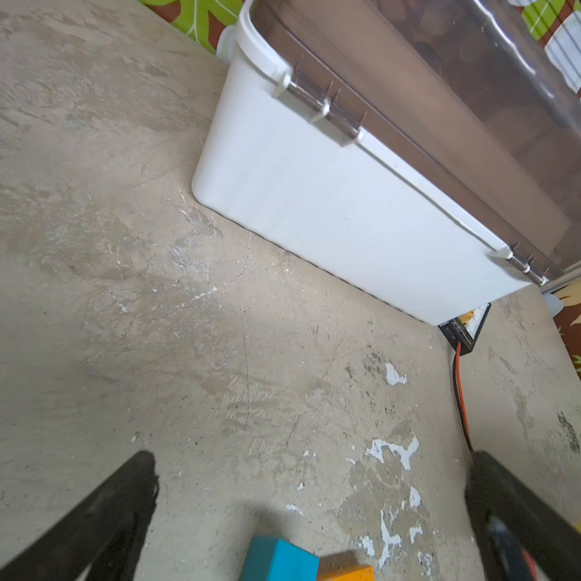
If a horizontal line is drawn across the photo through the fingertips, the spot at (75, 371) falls above it.
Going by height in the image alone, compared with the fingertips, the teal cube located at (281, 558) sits lower.
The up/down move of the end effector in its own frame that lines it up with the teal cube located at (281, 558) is 0.11 m down.
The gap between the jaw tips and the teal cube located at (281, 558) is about 0.11 m.
